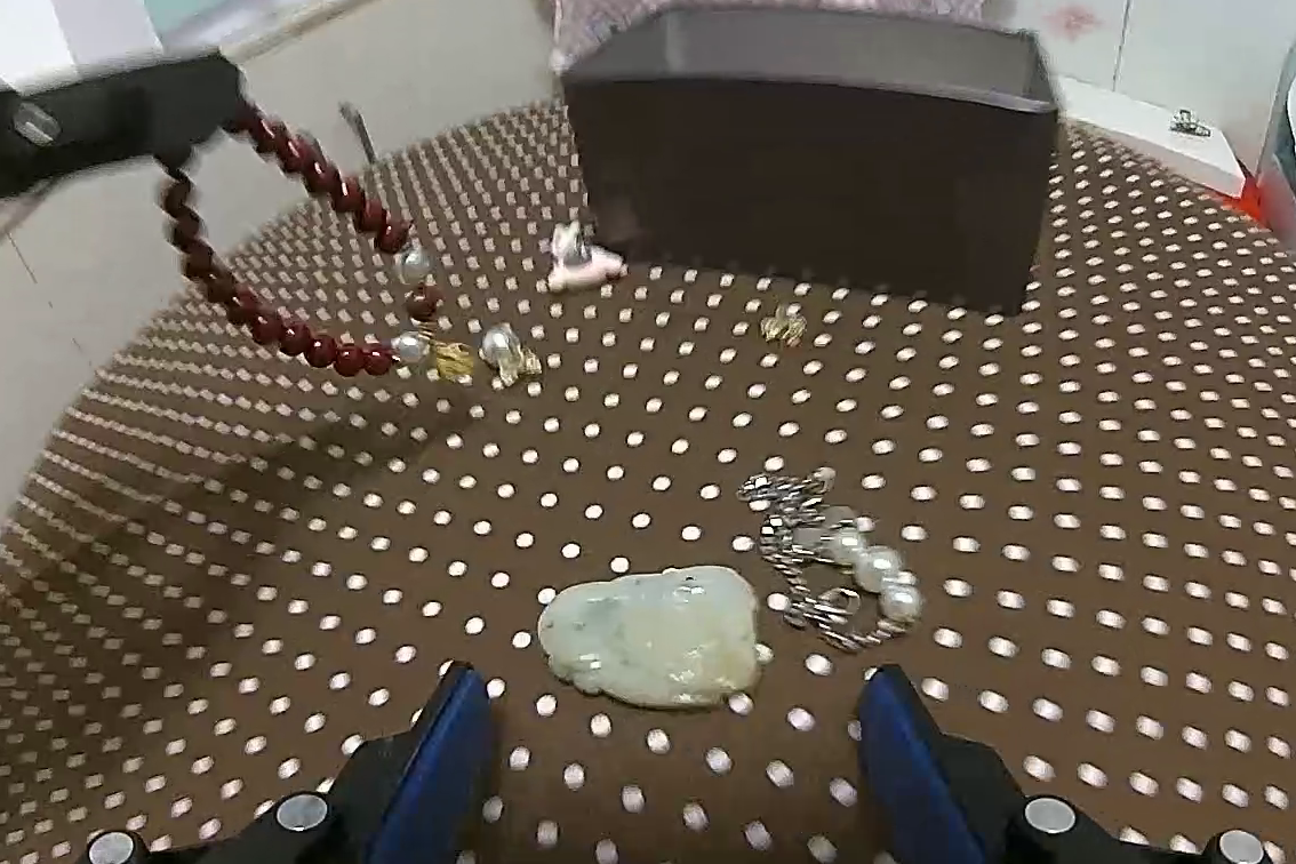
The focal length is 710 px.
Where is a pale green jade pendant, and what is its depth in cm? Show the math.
Location: (653, 634)
Opposite edges: (544, 654), (757, 630)
Size in pixels = √((757 − 544)² + (654 − 630)²) = 214 px
Actual size ≈ 4.3 cm
Depth = focal length × actual size / size in pixels = 710 × 4.3 / 214 = 14.3 cm
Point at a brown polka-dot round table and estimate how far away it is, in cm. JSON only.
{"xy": [1133, 669], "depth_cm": 12.2}
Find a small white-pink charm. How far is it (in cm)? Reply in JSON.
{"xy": [578, 257], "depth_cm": 22.4}
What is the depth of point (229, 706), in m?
0.139
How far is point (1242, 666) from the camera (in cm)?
11.6
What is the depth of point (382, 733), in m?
0.133
